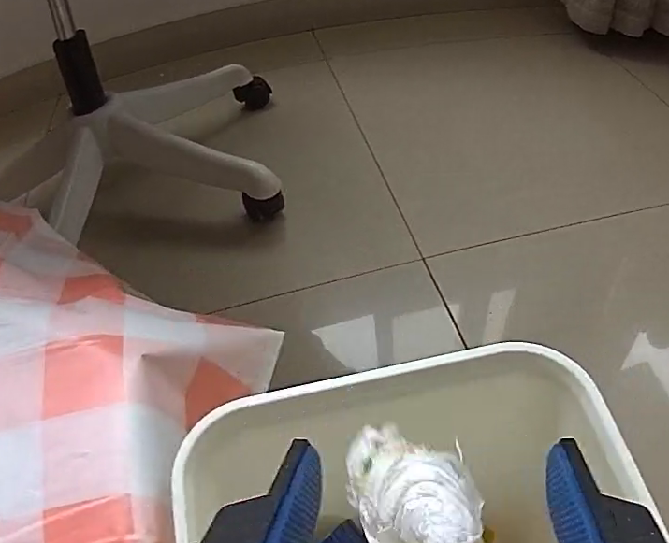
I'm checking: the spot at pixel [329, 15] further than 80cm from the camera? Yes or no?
Yes.
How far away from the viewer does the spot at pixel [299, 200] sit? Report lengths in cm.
82.5cm.
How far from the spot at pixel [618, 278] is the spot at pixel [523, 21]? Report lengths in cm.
81.1cm.
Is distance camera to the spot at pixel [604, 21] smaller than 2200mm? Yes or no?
Yes.
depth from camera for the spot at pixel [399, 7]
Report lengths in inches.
49.0in.
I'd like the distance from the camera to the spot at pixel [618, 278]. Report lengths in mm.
675mm.
